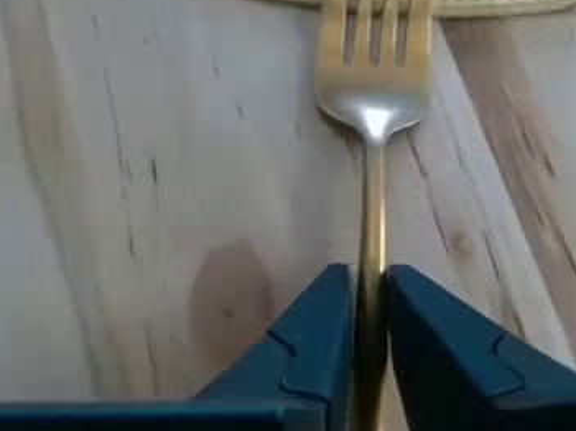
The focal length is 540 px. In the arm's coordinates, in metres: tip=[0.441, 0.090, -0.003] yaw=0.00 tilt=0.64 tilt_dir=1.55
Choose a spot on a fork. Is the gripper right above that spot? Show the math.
Fork: pixel (374, 79)
Spot straight below the gripper: (376, 285)
Offset right in the picture ≈ 0.000 m
Offset up in the picture ≈ 0.042 m
Picture right, in the arm's axes = (cos(yaw), sin(yaw)) = (cos(0.00), sin(0.00)) = (1.000, 0.000)
Picture up, in the arm's axes = (-sin(yaw), cos(yaw)) = (0.000, 1.000)
Move = offset right × picture right + offset up × picture up = 0.000 × (1.000, 0.000) + 0.042 × (0.000, 1.000) = (0.000, 0.042) m
Goal = tip + move = (0.441, 0.090) + (0.000, 0.042) = (0.441, 0.132) m
Distance to move = √(0.000² + 0.042²) = 0.042 m
Lined up (within 0.02 m)? 0.042 ≥ 0.02, so no
